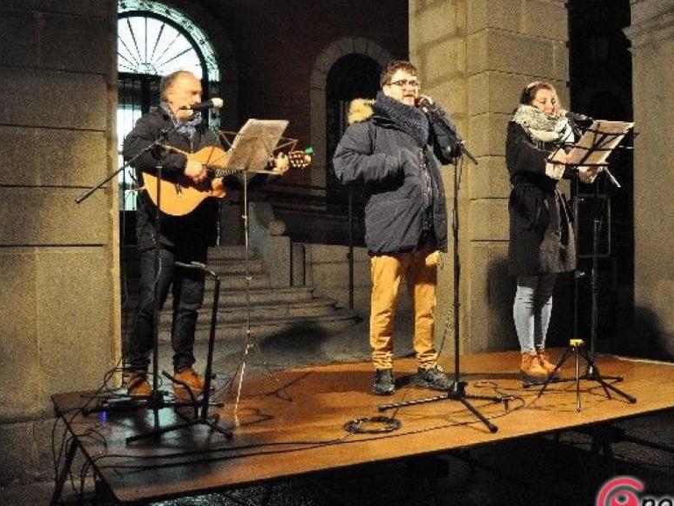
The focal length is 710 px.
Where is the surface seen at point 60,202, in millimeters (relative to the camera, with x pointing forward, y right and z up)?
(4737, -1805, 330)

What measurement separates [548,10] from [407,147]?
3371 millimetres

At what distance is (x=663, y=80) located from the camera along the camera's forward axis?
770 centimetres

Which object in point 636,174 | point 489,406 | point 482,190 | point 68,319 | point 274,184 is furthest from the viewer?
point 274,184

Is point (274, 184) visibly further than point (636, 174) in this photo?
Yes

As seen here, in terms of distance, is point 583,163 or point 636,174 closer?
point 583,163

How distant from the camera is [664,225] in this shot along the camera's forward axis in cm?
766

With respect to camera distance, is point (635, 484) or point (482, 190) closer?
point (635, 484)

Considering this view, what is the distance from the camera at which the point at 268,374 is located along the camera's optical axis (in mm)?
5196

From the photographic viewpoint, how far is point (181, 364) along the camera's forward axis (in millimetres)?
4642

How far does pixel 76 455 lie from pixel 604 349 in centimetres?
599

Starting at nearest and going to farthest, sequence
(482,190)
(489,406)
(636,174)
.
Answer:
1. (489,406)
2. (482,190)
3. (636,174)

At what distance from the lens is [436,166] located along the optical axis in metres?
4.42

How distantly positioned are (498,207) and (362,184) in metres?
2.66

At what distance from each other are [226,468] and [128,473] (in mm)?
387

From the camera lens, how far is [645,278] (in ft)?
25.8

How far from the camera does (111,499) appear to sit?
349 centimetres

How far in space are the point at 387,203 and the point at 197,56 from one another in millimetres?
11476

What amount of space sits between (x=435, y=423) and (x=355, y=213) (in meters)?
11.7

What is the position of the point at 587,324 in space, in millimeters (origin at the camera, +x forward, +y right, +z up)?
(7781, 2801, -800)

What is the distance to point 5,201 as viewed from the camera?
4.61m

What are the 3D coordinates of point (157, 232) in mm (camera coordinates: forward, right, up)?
(3708, -922, 106)

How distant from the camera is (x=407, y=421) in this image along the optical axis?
144 inches
